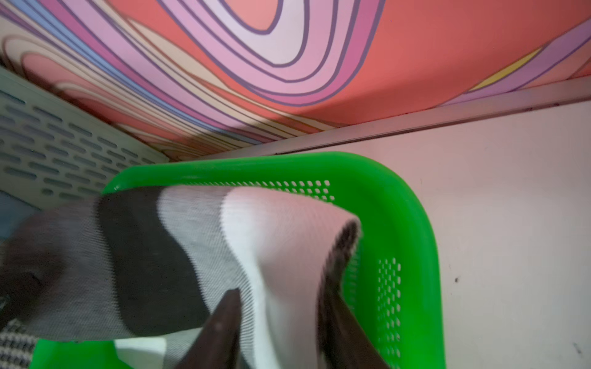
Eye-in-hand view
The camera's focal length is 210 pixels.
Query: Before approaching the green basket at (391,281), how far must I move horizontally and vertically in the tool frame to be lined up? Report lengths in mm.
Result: 70 mm right / 29 mm down.
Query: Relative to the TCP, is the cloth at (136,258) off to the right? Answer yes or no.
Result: No.
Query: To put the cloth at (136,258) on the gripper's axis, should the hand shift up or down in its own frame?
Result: Down.
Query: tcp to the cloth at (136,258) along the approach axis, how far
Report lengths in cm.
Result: 5.3 cm.
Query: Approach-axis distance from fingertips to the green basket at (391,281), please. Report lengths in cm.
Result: 3.6 cm.
